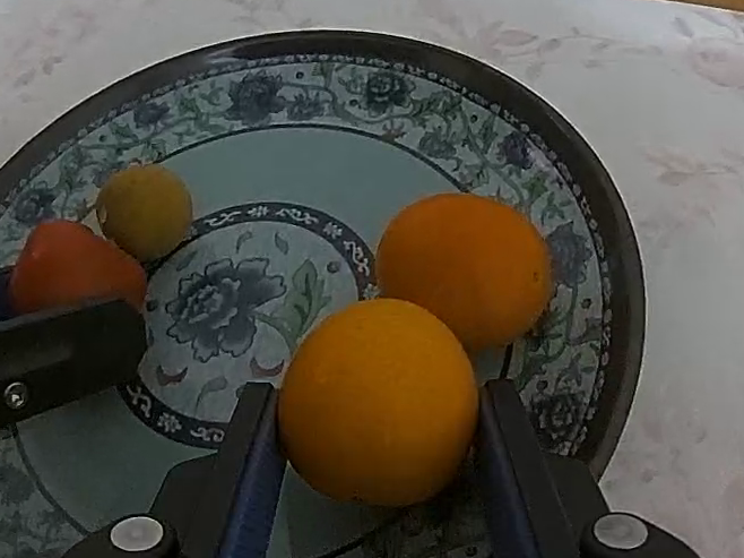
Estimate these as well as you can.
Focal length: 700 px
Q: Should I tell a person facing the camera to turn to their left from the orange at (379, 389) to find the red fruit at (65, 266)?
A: No
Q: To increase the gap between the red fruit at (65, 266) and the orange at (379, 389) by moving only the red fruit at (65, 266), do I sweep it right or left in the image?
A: Left
